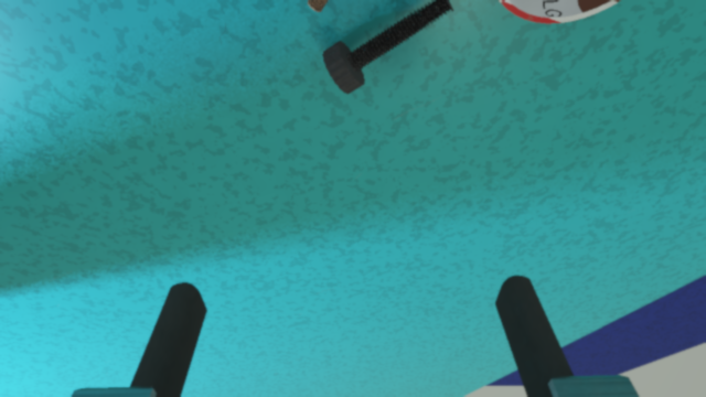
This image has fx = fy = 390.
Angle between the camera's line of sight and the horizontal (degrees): 38
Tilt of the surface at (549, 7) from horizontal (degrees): 73
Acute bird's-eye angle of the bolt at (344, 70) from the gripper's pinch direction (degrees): 33
